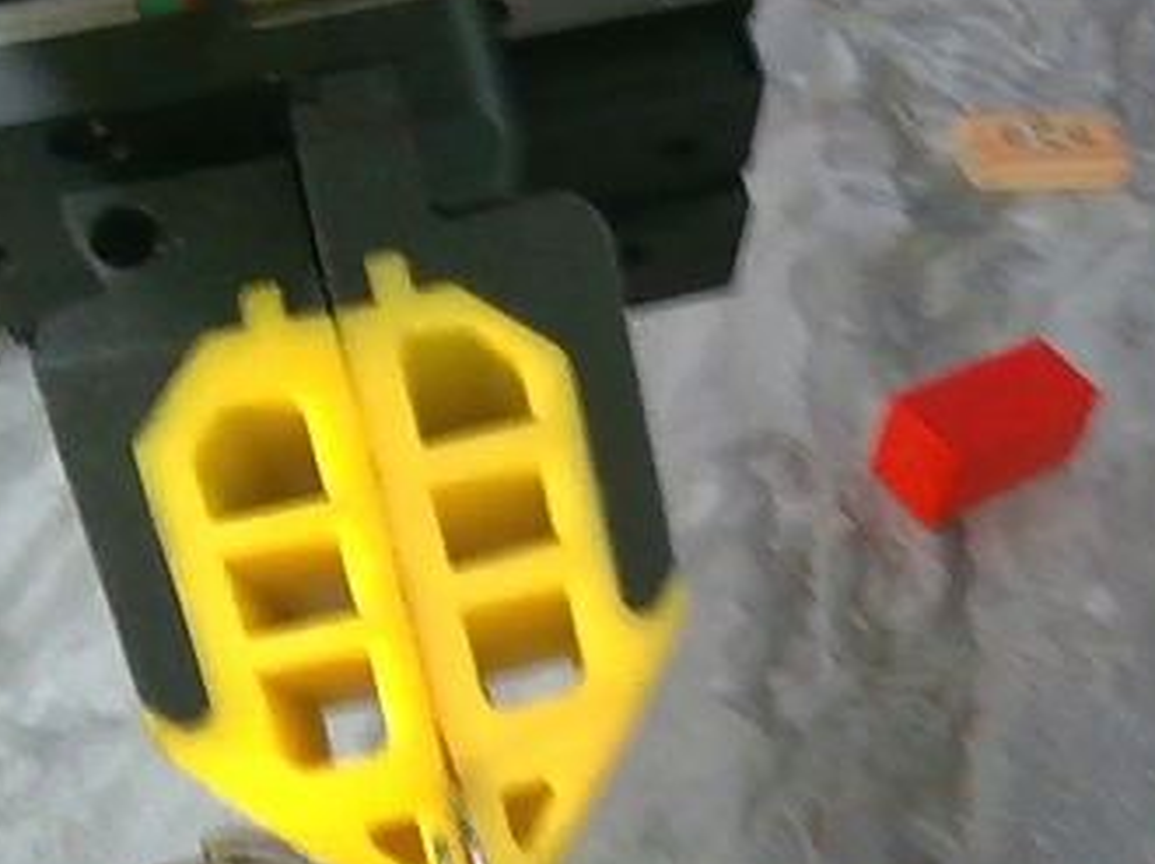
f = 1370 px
Turning the picture 90 degrees clockwise into portrait, which half would hold the small wooden block located at (1006,152), the bottom or top?
Answer:
Bottom.
If the small wooden block located at (1006,152) were pushed to the right in the image, would it end up nearer the photo's centre?
Answer:
No.
